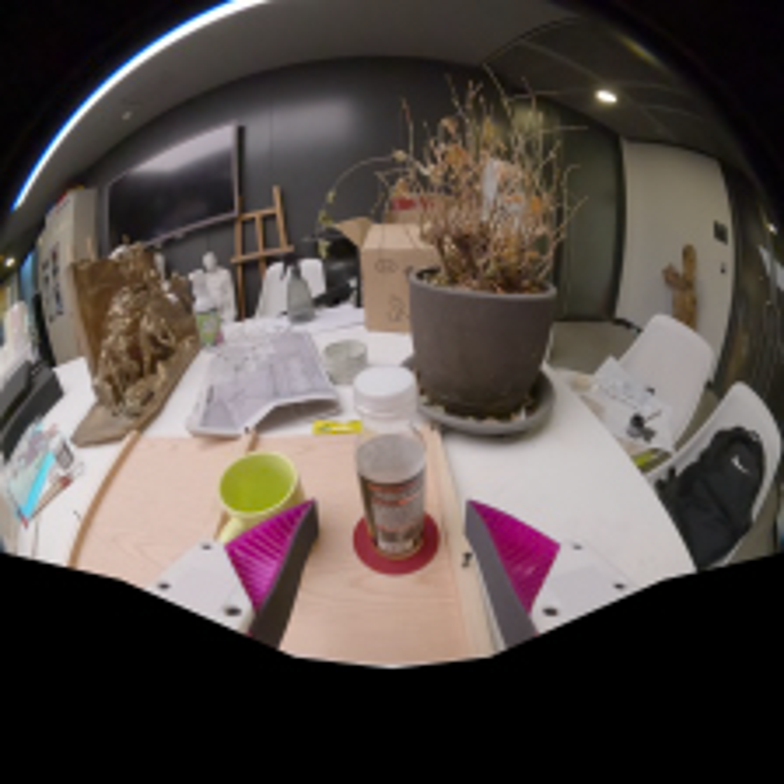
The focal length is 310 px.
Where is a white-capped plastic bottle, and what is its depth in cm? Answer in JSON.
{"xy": [390, 449], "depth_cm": 19.7}
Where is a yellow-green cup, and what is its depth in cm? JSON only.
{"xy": [260, 484], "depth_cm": 28.7}
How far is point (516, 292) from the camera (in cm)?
38.9
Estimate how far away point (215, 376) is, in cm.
58.7
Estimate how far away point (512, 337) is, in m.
0.36
